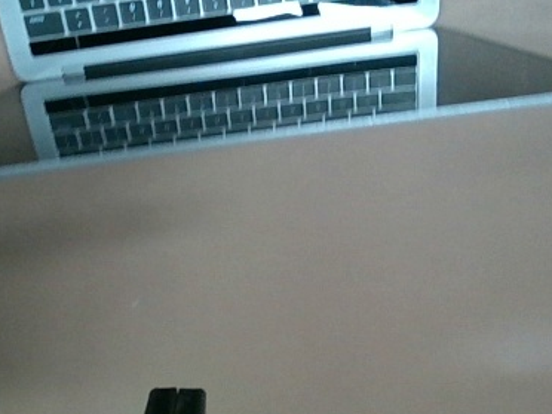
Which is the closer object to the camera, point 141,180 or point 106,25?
point 106,25

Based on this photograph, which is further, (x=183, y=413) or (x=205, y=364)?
(x=205, y=364)

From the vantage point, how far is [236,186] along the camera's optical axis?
0.455 m

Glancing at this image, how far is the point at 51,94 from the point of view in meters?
0.370

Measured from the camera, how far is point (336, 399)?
566 mm

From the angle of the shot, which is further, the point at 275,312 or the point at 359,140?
the point at 275,312

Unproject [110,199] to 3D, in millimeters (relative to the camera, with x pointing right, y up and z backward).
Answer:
(-131, 6, -443)

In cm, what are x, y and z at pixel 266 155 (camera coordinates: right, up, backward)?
(-0.8, 4.0, -44.7)

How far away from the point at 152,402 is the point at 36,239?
13.34 inches

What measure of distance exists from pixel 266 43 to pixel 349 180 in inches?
5.08

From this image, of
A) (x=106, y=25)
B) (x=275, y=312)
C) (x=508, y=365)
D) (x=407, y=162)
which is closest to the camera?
(x=106, y=25)

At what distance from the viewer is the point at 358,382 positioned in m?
0.559

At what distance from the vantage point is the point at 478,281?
0.530 metres

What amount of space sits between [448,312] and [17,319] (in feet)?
1.260

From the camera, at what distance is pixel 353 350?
543 mm

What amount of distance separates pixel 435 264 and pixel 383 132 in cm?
13.5

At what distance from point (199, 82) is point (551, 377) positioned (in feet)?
1.504

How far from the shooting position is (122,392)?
524 mm

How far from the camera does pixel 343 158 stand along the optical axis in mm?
459

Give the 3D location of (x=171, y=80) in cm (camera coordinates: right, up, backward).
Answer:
(-7.1, 8.6, -38.5)

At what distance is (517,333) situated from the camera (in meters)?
0.561

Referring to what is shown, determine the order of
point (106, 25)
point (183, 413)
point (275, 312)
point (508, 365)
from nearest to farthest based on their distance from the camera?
point (183, 413)
point (106, 25)
point (275, 312)
point (508, 365)

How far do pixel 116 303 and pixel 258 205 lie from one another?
0.150m
